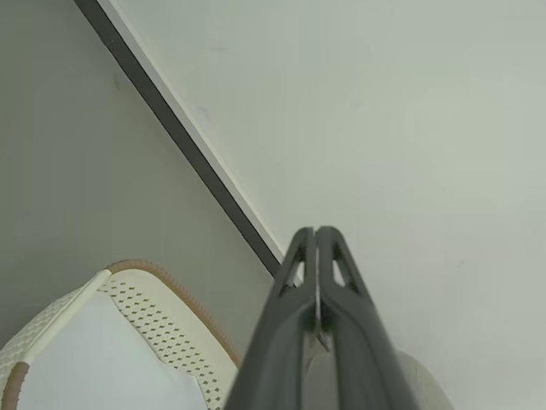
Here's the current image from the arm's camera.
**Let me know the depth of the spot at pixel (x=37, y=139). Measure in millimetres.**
555 millimetres, roughly.

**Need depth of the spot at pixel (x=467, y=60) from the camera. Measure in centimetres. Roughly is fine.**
That's 58 centimetres.

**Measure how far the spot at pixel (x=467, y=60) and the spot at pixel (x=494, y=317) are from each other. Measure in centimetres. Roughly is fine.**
Somewhere around 61 centimetres.

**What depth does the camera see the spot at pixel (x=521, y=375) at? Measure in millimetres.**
The depth is 915 millimetres.

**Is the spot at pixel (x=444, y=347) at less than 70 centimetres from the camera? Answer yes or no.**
No

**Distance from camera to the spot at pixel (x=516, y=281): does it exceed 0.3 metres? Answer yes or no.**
Yes

